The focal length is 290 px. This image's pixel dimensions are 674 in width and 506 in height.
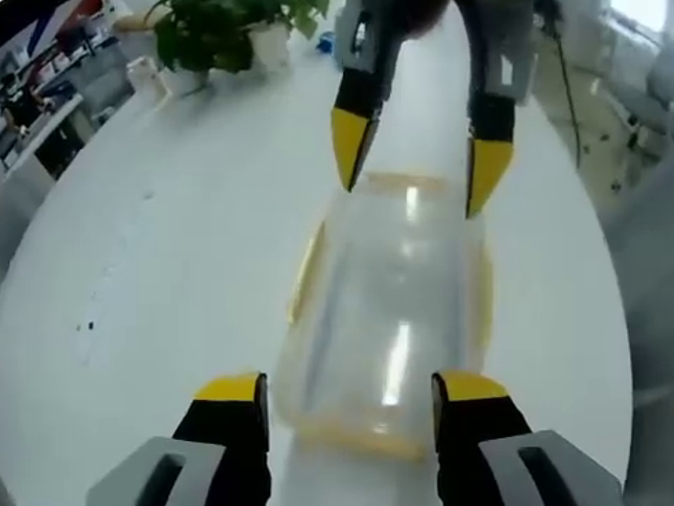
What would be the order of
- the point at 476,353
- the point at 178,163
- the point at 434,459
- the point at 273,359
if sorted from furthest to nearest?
the point at 178,163 → the point at 273,359 → the point at 476,353 → the point at 434,459

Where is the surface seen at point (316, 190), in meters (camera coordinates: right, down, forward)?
(-0.023, -0.067, 0.314)

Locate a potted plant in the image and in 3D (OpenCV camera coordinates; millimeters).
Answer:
[223,17], at (-206, -409, 361)

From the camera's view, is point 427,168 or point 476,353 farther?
point 427,168

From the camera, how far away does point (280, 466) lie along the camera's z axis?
0.570 feet

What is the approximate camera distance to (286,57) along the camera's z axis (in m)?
0.476

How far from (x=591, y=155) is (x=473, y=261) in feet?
6.323

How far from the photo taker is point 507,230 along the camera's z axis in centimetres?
24.9

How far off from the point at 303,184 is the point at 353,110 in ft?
0.614

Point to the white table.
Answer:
[148, 265]

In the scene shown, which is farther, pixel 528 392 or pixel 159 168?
pixel 159 168

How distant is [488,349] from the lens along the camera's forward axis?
0.197 metres

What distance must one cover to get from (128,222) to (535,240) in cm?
51.1

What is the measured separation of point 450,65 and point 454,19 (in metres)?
0.458

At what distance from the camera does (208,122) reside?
0.457m

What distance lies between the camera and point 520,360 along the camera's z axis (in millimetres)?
186

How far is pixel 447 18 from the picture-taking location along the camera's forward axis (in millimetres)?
677

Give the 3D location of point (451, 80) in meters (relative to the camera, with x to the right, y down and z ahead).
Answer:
(0.197, -0.298, 0.417)

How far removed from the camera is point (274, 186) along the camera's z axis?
1.076 ft
